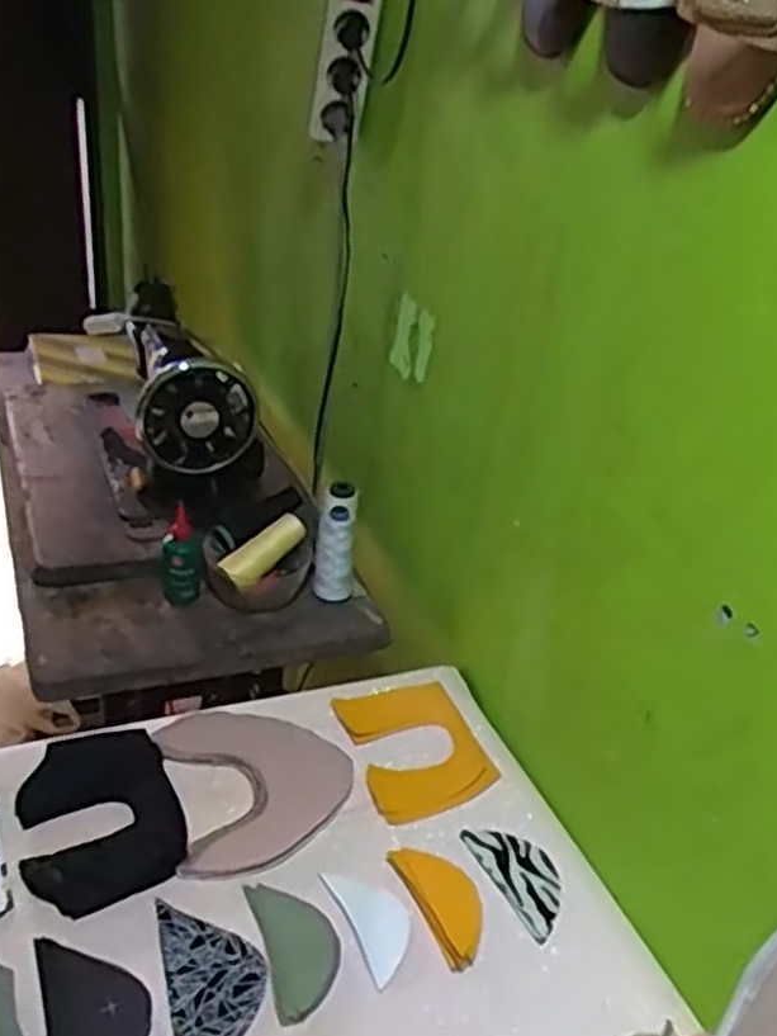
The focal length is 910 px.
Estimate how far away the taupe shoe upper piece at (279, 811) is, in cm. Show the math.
Endpoints: (165, 758), (351, 758)
Physical span ~ 16.7 cm
Apparent span = 351 - 165 = 186 px
Distance = focal length * physical span / apparent span = 910 * 16.7 / 186 = 81.7 cm
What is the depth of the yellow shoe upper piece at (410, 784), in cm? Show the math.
Endpoints: (392, 688), (445, 811)
Physical span ~ 12.9 cm
Apparent span = sqrt((445 - 392)**2 + (811 - 688)**2) = 134 px
Distance = focal length * physical span / apparent span = 910 * 12.9 / 134 = 87.6 cm
